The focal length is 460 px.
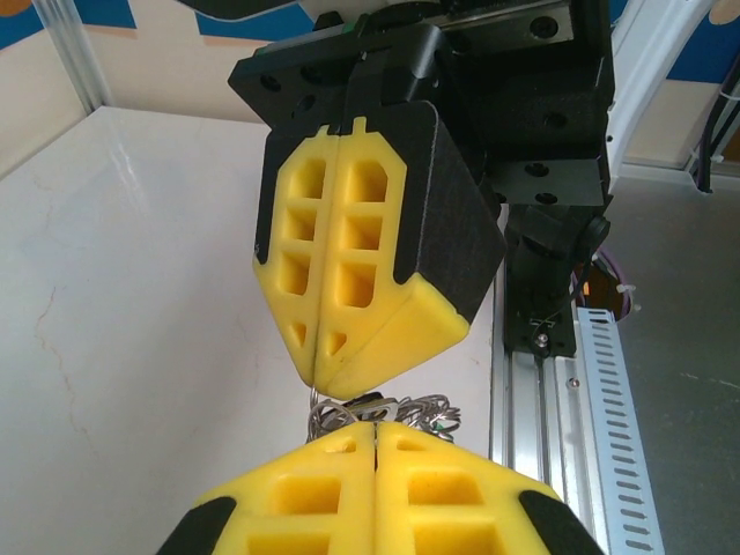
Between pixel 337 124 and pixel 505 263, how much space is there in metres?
0.436

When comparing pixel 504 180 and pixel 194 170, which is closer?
pixel 504 180

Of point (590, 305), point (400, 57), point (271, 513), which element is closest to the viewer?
point (271, 513)

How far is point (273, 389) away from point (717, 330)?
46.4cm

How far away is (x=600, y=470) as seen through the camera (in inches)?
14.74

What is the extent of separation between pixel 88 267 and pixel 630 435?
59.7cm

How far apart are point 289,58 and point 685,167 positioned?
0.757 metres

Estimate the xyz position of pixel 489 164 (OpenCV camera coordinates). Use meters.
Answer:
(0.036, -0.034, 0.137)

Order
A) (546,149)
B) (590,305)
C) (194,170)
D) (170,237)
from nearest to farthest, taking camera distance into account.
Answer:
(546,149) < (590,305) < (170,237) < (194,170)

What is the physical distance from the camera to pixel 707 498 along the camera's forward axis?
14.18 inches

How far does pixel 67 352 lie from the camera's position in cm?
45.0

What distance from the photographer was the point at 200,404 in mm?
413

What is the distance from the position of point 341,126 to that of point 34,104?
0.858m

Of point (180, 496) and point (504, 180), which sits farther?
point (180, 496)

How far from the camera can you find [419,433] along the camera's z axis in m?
0.084

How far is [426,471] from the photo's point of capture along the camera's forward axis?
0.071m

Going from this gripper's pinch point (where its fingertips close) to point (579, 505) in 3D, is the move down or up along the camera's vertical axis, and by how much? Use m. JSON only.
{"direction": "down", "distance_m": 0.145}

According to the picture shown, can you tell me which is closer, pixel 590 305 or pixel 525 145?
pixel 525 145

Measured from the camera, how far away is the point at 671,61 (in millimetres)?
362

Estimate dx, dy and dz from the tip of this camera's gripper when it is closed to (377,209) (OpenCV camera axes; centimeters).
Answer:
(0.0, -5.0, 0.8)

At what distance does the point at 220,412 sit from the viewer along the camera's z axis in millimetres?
408

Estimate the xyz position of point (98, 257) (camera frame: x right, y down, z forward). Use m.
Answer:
(-0.328, -0.024, 0.544)

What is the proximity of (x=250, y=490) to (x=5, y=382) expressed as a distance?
492mm

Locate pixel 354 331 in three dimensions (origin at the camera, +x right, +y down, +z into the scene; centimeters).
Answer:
(-0.4, 1.2, 10.3)

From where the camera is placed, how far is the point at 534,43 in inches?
4.09

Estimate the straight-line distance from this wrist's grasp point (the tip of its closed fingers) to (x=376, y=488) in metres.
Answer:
0.028

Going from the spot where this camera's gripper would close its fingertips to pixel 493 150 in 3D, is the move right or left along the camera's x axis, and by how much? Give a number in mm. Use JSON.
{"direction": "right", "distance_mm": 34}
